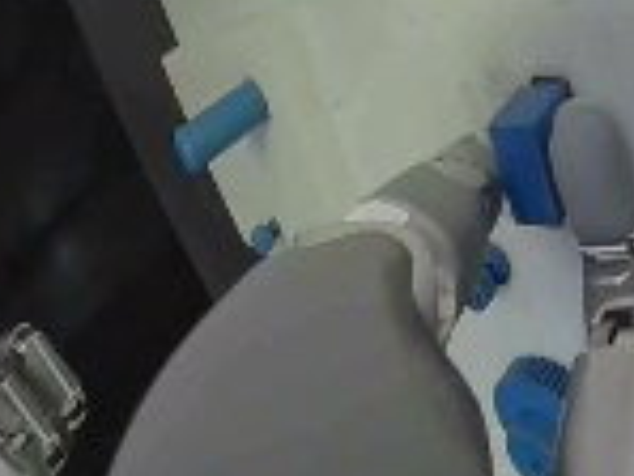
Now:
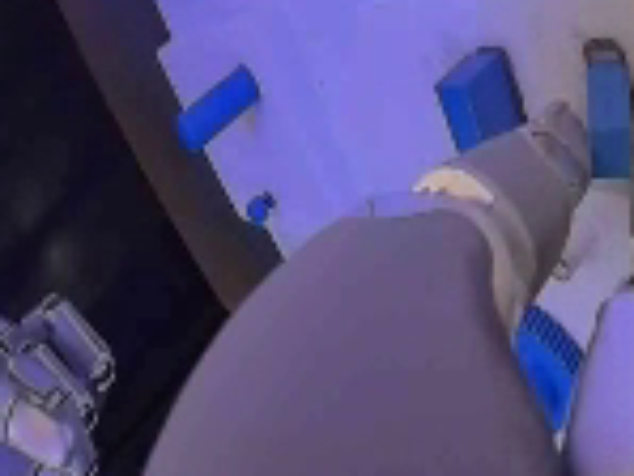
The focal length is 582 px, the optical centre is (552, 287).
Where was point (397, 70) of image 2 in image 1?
[430, 96]
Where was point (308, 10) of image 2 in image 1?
[327, 21]
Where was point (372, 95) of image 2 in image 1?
[397, 124]
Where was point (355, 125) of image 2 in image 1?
[376, 157]
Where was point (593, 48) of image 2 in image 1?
out of view
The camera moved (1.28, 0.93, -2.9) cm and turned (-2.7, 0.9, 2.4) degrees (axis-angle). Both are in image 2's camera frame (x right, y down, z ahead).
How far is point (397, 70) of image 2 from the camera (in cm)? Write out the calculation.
In image 1: (430, 96)
Lens distortion: too large to triangulate
Depth ≈ 19.1 cm
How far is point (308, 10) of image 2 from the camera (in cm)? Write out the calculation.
In image 1: (327, 21)
Lens distortion: too large to triangulate
Depth ≈ 20.0 cm
